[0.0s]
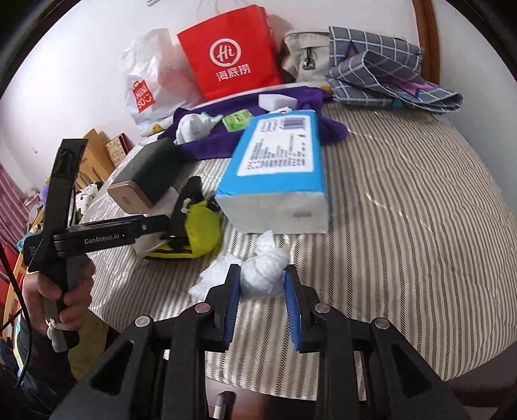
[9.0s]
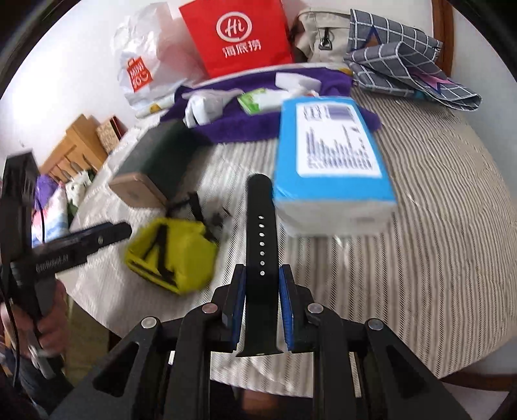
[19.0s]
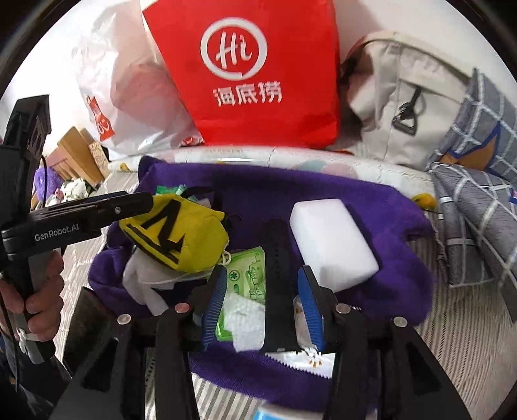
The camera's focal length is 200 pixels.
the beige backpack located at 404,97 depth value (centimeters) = 15.3
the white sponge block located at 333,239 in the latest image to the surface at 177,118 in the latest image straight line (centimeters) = 31.8
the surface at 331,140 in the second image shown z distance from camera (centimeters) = 15.0
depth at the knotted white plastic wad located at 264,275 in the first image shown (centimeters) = 11.2
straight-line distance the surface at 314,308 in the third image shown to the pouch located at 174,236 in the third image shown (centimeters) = 13.1
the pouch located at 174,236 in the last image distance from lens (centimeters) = 16.2
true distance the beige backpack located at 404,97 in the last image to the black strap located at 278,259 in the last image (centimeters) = 23.1
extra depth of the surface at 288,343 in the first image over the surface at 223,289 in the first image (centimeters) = 3.6
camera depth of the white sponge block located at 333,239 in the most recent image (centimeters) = 15.2
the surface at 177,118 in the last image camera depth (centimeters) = 29.6
